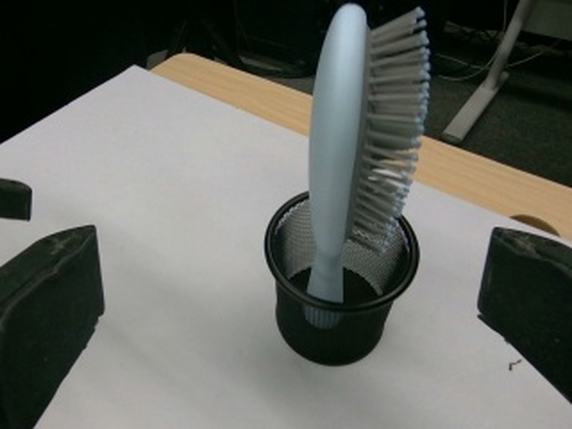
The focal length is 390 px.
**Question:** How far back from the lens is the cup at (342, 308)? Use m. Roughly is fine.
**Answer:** In this image, the depth of the cup at (342, 308) is roughly 0.21 meters.

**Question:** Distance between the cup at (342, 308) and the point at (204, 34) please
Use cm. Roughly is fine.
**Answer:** The distance separating the cup at (342, 308) and the point at (204, 34) is roughly 151 centimeters.

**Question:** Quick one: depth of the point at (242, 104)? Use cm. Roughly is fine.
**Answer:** Looking through the camera, the point at (242, 104) is about 53 centimeters away.

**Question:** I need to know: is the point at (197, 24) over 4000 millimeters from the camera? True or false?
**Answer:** false

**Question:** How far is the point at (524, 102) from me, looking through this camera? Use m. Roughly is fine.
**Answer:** The estimated depth of the point at (524, 102) from the camera is 1.56 meters.

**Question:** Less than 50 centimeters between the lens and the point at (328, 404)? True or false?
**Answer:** true

